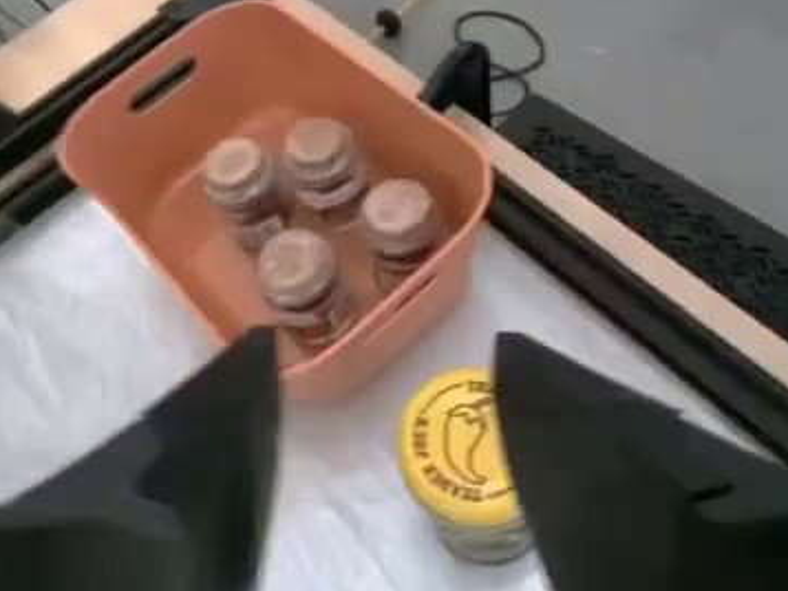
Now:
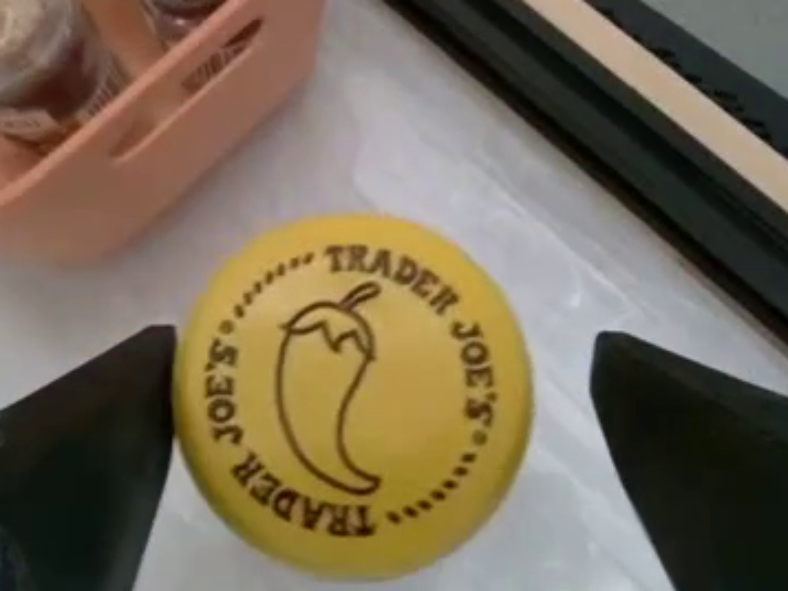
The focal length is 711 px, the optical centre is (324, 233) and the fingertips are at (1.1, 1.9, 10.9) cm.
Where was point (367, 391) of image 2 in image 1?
[482, 442]
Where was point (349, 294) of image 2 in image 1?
[477, 401]
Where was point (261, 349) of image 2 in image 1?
[439, 424]
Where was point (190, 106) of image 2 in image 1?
[401, 314]
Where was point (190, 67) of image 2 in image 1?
[404, 297]
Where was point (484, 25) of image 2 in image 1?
[573, 259]
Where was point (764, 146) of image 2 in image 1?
[761, 325]
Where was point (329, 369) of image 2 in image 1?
[467, 433]
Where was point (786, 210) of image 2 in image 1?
[764, 369]
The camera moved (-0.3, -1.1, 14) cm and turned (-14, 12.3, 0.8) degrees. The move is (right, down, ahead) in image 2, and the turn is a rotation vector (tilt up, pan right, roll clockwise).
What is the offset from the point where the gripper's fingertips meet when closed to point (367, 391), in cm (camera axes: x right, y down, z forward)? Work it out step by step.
In image 1: (482, 442)
Lens distortion: small
Without the rotation = (482, 442) rotated by (14, -12.3, -0.8) degrees = (325, 258)
Parallax in y = 258 − 391 = -133 px
Pixels from centre = 258 − 233 = 25 px
Depth = (focal length × move down − pixels from centre × move ahead) / parallax = (711 × (-1.1) − 25 × 14) / (-133) = (-782.1 − 350) / (-133) = -1132.1 / (-133) = 8.5 cm
Right of the camera = (x − centre x) × depth / focal length = (367 − 324) × 8.5 / 711 = 0.5 cm
Down from the camera = (y − centre y) × depth / focal length = (391 − 233) × 8.5 / 711 = 1.9 cm
From the fingertips = (right, down, depth) − fingertips = (0.5, 1.9, 8.5) − (1.1, 1.9, 10.9) = (-0.6, 0.0, -2.4) cm
Between the fingers? yes
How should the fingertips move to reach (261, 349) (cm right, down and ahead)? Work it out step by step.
In image 1: (439, 424)
Lens distortion: small
Without the rotation = (439, 424) rotated by (14, -12.3, -0.8) degrees = (285, 244)
Parallax in y = 244 − 349 = -105 px
Pixels from centre = 244 − 233 = 11 px
Depth = (focal length × move down − pixels from centre × move ahead) / parallax = (711 × (-1.1) − 11 × 14) / (-105) = (-782.1 − 154) / (-105) = -936.1 / (-105) = 8.9 cm
Right of the camera = (x − centre x) × depth / focal length = (261 − 324) × 8.9 / 711 = -0.8 cm
Down from the camera = (y − centre y) × depth / focal length = (349 − 233) × 8.9 / 711 = 1.5 cm
From the fingertips = (right, down, depth) − fingertips = (-0.8, 1.5, 8.9) − (1.1, 1.9, 10.9) = (-1.9, -0.4, -2.0) cm
Between the fingers? maybe
